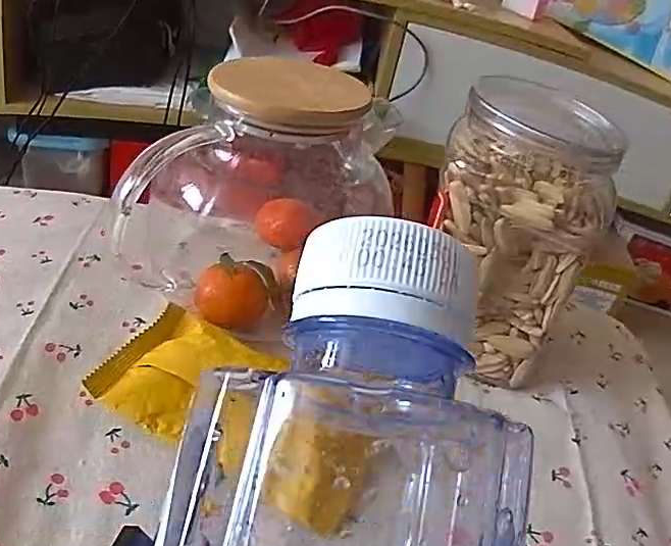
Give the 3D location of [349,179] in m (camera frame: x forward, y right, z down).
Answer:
(0.322, 0.007, -0.049)

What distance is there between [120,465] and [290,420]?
0.661 feet

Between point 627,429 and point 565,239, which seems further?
point 627,429

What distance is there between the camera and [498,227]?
0.299m

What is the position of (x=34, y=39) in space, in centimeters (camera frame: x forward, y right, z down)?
(80.6, -43.1, -36.0)

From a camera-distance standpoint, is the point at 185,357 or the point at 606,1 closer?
the point at 185,357

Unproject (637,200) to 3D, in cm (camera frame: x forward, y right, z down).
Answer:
(91.4, 47.5, -13.0)

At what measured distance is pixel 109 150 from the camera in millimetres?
911

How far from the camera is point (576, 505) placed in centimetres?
28.8

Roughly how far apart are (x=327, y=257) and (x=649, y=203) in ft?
3.143

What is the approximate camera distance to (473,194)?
0.969 feet

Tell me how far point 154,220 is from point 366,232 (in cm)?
24.6

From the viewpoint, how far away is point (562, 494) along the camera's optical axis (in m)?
0.293

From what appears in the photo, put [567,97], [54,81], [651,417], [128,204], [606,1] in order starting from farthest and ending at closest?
[606,1] → [54,81] → [651,417] → [567,97] → [128,204]

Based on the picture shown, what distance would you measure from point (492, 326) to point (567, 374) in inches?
2.89

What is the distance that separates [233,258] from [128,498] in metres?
0.139

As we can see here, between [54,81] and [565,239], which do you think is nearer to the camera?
[565,239]

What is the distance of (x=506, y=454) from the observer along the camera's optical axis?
93 mm

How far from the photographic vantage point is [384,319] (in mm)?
96

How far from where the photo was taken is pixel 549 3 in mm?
919

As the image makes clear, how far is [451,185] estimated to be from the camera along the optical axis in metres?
0.302

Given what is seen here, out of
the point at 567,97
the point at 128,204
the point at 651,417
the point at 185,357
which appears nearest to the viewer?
the point at 128,204
